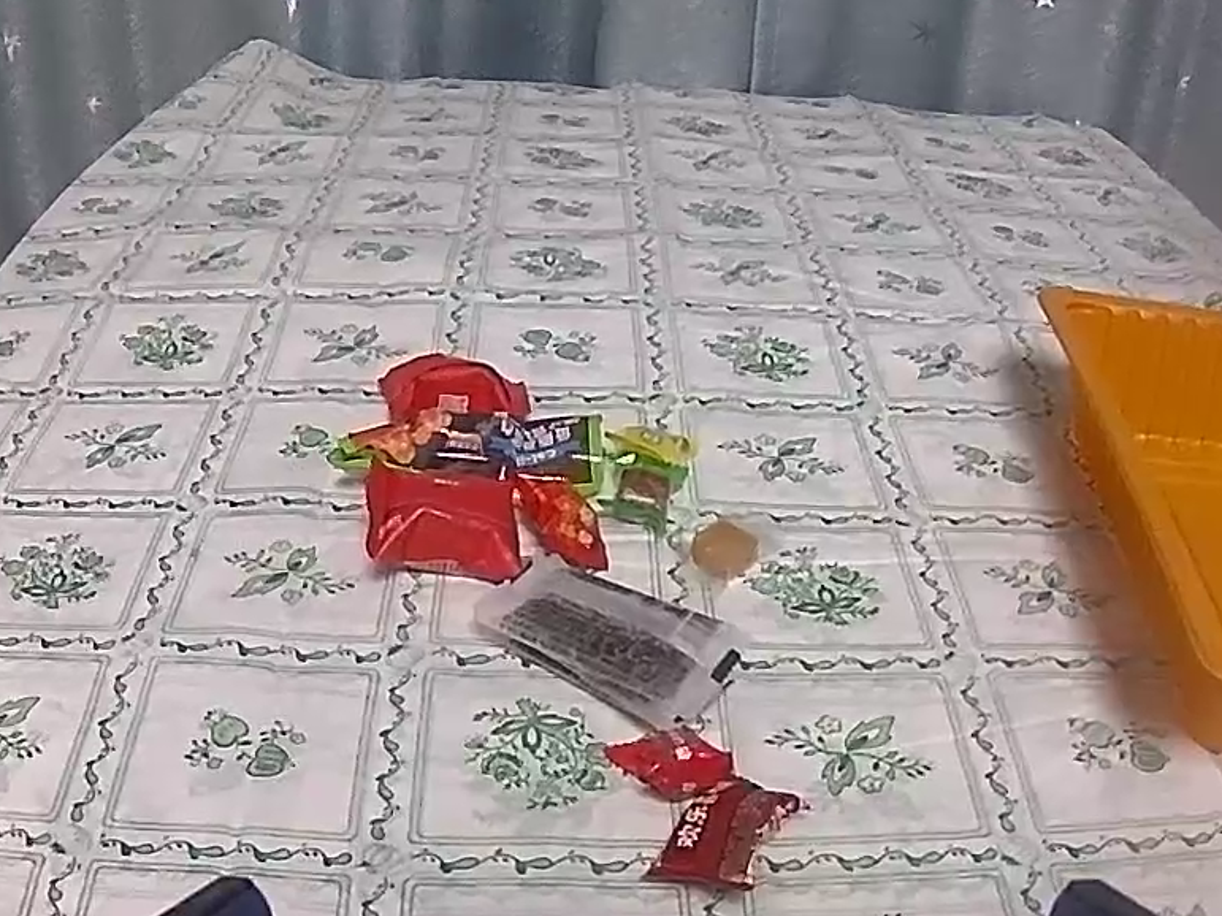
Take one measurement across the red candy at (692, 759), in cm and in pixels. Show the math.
Actual size ≈ 3.1 cm
Edge pixels: (631, 776), (726, 751)
Size in pixels = sqrt((726 - 631)^2 + (776 - 751)^2) = 98 px
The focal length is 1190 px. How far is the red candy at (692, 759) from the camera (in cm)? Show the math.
Depth = focal length * actual size / size in pixels = 1190 * 3.1 / 98 = 37.6 cm
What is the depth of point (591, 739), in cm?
39.0
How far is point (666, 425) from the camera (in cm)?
53.8
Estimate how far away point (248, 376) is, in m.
0.543
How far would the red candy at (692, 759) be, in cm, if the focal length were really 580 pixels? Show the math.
Depth = focal length * actual size / size in pixels = 580 * 3.1 / 98 = 18.3 cm
